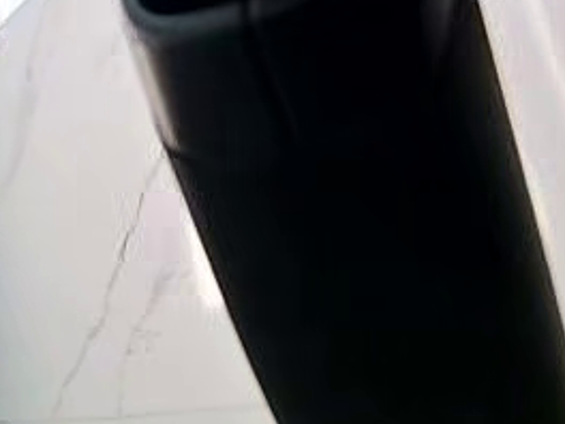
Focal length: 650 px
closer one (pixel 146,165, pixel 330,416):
pixel 330,416
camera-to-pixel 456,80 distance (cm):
5.0
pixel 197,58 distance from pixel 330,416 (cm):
3.5
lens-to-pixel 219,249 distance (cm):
5.7
